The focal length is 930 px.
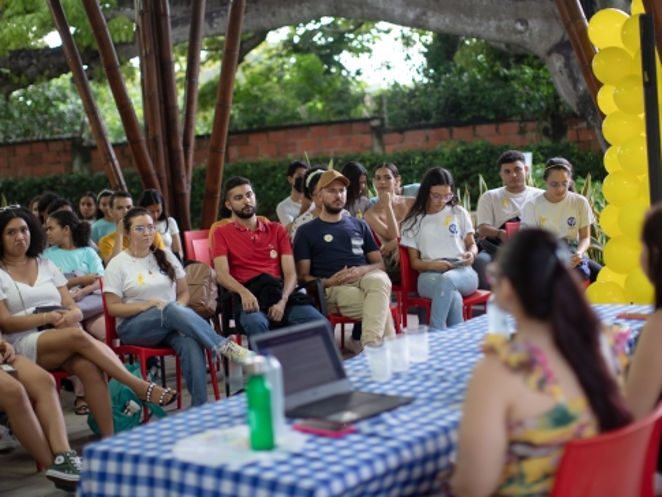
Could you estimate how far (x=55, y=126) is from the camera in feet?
58.1

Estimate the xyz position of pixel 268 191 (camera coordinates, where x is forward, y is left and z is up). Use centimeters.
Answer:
(1190, 81, 73)

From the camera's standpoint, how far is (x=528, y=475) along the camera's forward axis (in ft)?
6.76

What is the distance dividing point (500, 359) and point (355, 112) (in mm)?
13089

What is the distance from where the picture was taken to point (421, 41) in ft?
47.5

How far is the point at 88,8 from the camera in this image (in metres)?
7.31

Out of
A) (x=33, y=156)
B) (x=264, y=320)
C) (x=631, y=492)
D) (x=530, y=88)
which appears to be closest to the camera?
(x=631, y=492)

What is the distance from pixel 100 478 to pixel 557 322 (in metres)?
1.14

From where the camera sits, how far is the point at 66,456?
3899 mm

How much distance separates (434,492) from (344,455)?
343 mm

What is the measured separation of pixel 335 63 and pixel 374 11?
18.0ft

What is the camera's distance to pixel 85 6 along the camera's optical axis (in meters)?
7.30

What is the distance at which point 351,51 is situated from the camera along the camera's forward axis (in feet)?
50.9

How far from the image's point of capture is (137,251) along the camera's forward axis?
5.10 meters

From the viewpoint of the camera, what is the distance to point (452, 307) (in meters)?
5.74

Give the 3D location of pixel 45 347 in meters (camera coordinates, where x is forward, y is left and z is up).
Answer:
(4.34, 1.33, -0.46)

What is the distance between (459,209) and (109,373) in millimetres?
2740

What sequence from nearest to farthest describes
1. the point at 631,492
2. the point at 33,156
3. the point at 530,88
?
the point at 631,492 → the point at 530,88 → the point at 33,156

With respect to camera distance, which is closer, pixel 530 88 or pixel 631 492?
pixel 631 492

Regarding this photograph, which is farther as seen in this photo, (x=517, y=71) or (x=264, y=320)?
(x=517, y=71)

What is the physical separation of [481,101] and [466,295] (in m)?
6.37

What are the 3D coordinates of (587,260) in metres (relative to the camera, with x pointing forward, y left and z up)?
(6.31, -1.75, -0.08)

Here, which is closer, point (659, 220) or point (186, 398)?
point (659, 220)
